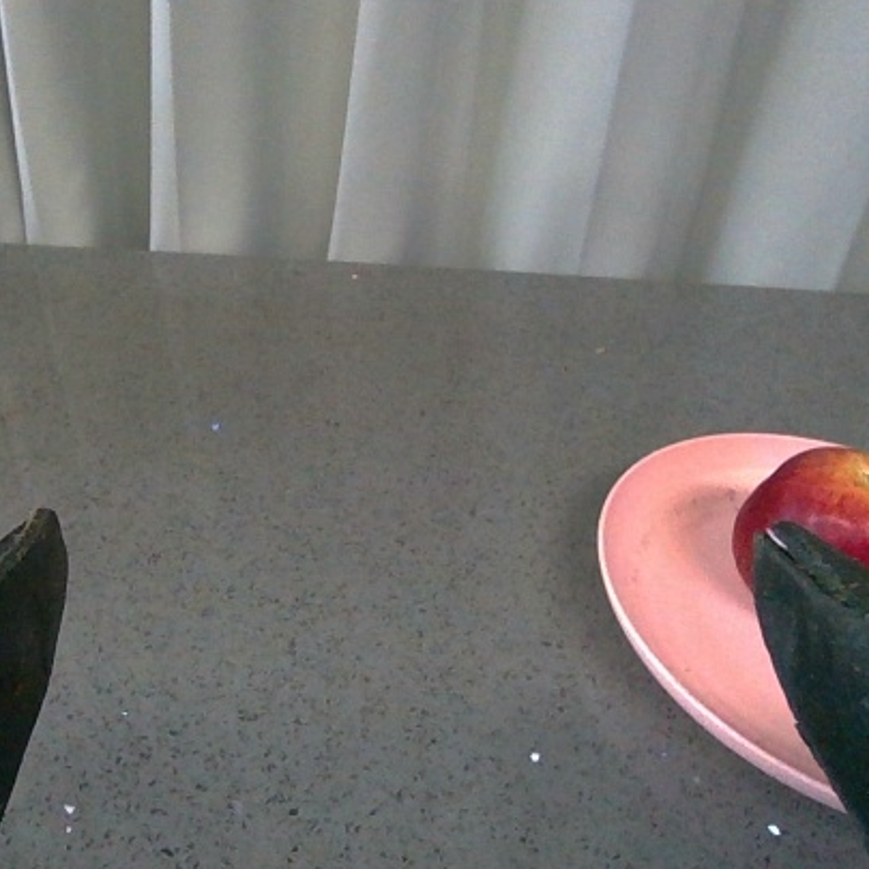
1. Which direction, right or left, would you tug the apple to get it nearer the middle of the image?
Left.
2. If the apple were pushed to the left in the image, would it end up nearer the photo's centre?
Yes.
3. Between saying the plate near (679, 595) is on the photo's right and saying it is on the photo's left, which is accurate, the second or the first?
The first.
